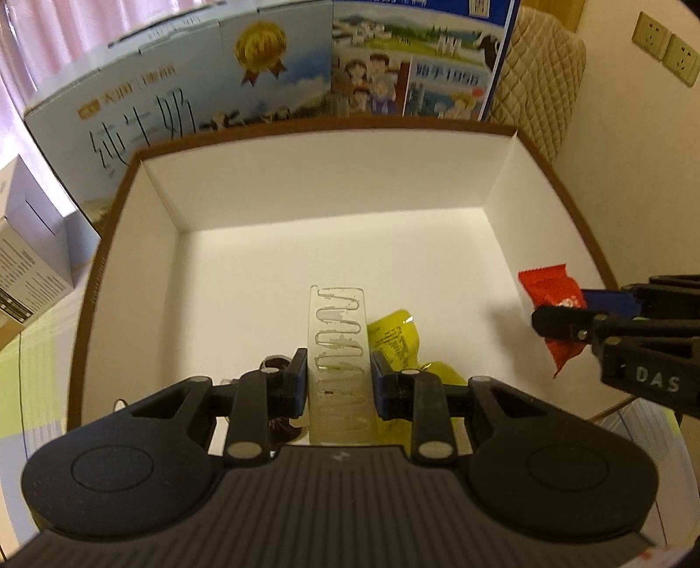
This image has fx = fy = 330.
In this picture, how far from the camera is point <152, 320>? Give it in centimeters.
I'd say 24.1 centimetres.
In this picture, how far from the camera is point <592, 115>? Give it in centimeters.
I'd say 55.6 centimetres.
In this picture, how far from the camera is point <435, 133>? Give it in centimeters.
I'd say 25.4 centimetres.
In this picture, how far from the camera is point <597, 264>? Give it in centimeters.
I'd say 18.4 centimetres.
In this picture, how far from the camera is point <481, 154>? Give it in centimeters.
I'd say 27.7 centimetres.
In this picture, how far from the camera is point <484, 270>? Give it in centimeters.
I'd say 30.9 centimetres.
